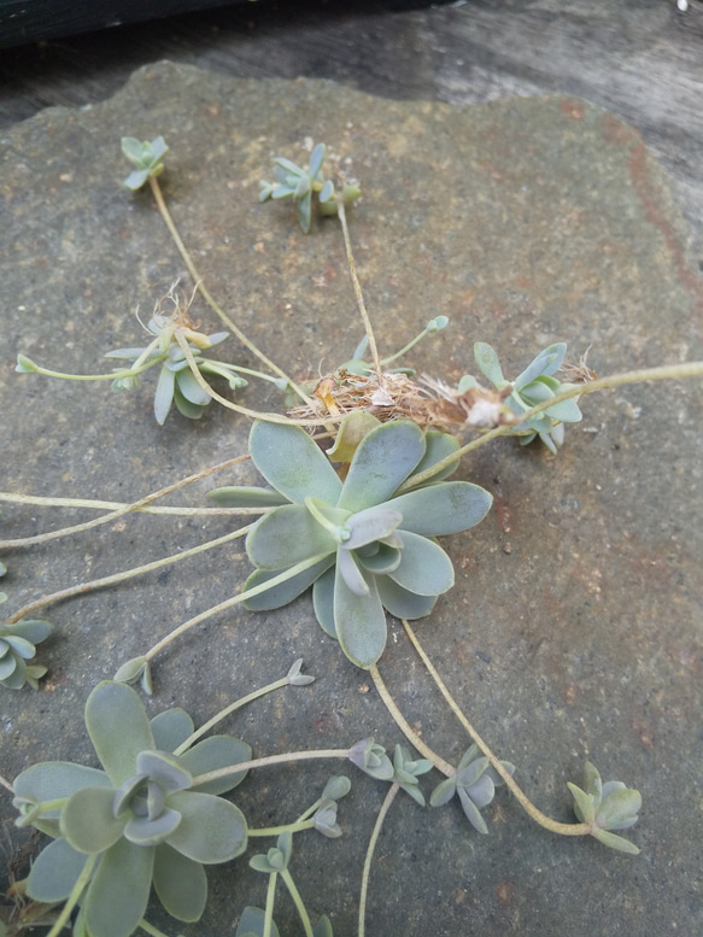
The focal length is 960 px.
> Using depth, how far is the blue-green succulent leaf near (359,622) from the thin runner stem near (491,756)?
4.3 centimeters.
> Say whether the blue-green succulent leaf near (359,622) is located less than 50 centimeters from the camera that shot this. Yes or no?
Yes.
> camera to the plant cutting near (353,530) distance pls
20.9 centimeters.
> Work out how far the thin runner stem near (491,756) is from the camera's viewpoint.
21.8 centimeters.
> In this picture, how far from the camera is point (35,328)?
26.0 centimeters.
